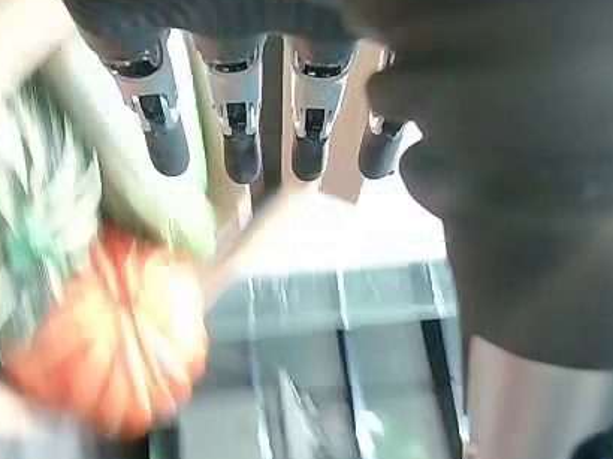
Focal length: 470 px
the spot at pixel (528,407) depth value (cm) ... 6.0
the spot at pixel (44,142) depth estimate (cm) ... 26.9
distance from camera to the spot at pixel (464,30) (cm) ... 4.5
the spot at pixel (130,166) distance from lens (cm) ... 34.8
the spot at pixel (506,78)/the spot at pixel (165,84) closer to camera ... spot at pixel (506,78)
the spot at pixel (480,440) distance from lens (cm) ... 6.9
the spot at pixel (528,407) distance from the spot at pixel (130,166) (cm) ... 33.6
